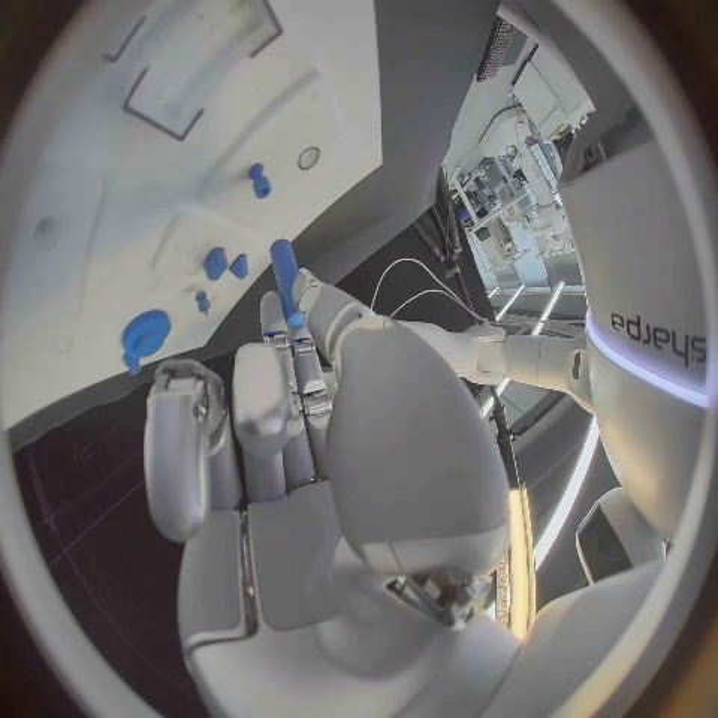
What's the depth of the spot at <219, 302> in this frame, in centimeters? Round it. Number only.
26

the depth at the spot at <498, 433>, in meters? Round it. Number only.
0.54

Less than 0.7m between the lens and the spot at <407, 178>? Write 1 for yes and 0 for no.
1

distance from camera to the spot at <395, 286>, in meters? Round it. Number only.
0.67

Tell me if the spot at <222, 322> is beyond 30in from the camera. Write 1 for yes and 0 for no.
0

